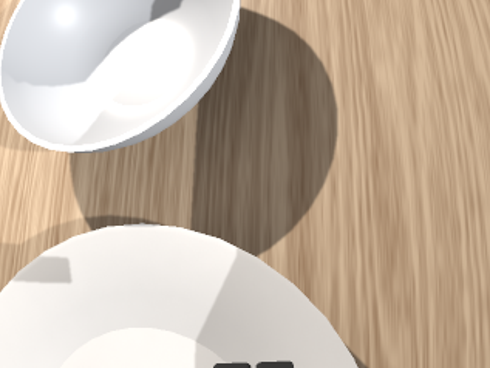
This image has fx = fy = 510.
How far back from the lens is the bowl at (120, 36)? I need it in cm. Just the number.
28.6
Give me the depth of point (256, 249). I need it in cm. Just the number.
23.1
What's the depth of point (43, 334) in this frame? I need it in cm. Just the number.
23.8
